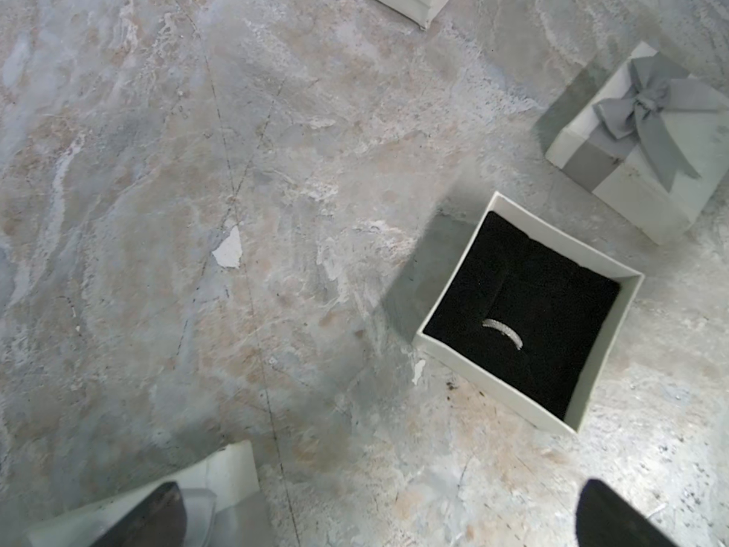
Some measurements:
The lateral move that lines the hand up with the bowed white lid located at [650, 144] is 13.4 centimetres right.
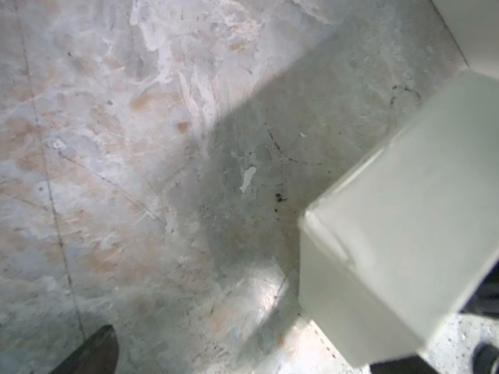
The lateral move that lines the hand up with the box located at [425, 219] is 4.3 centimetres right.
